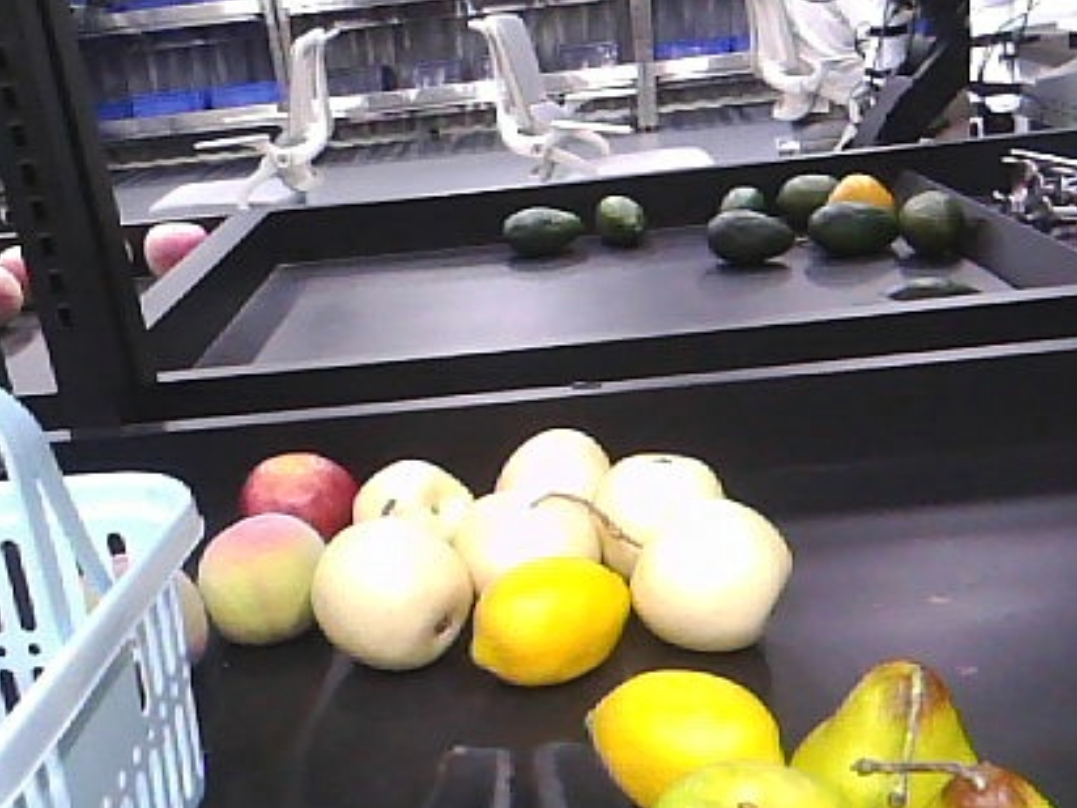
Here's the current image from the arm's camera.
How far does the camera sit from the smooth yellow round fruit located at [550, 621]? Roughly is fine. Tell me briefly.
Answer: Roughly 652 millimetres from the viewpoint.
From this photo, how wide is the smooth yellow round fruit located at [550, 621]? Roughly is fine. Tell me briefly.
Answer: Probably around 80 millimetres.
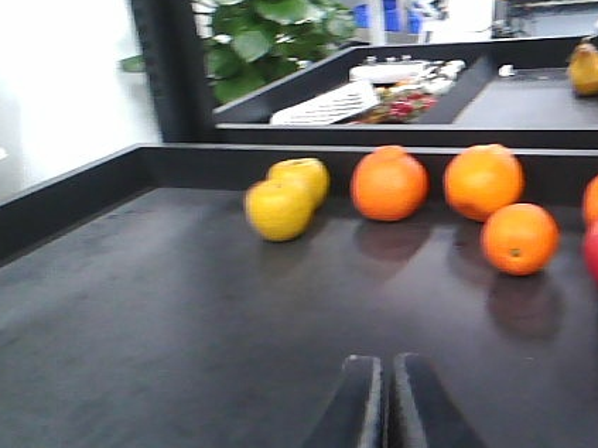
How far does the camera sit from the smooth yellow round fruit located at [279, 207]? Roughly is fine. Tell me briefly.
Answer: Roughly 878 millimetres from the viewpoint.
